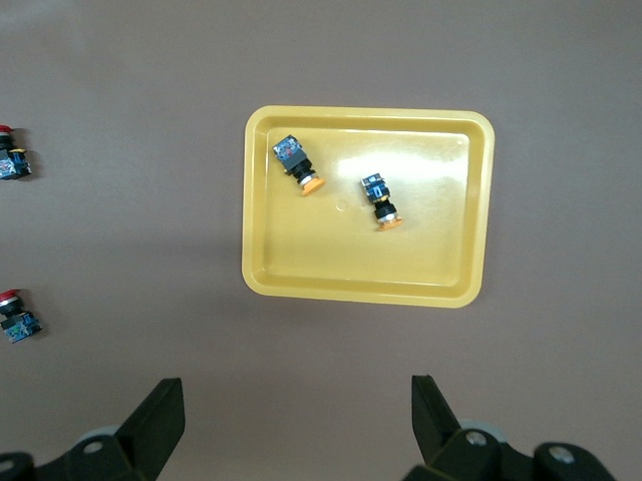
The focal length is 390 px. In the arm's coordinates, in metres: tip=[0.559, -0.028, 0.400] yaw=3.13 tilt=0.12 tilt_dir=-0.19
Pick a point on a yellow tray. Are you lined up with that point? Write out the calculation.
Yellow tray: at (315, 246)
Going straight down, the gripper lands at: (346, 256)
Error right in the image ≈ -0.045 m
Error up in the image ≈ 0.015 m
Image right, in the arm's axes = (cos(yaw), sin(yaw)) = (cos(3.13), sin(3.13)) = (-1.000, 0.012)
Image up, in the arm's axes = (-sin(yaw), cos(yaw)) = (-0.012, -1.000)
Move = error right * image right + error up * image up = -0.045 * (-1.000, 0.012) + 0.015 * (-0.012, -1.000) = (0.045, -0.016) m
Target = tip + move = (0.559, -0.028) + (0.045, -0.016) = (0.604, -0.044) m
Distance to move = sqrt(0.045^2 + (-0.016)^2) = 0.048 m
Lined up (within 0.02 m)? 0.048 >= 0.02, so no
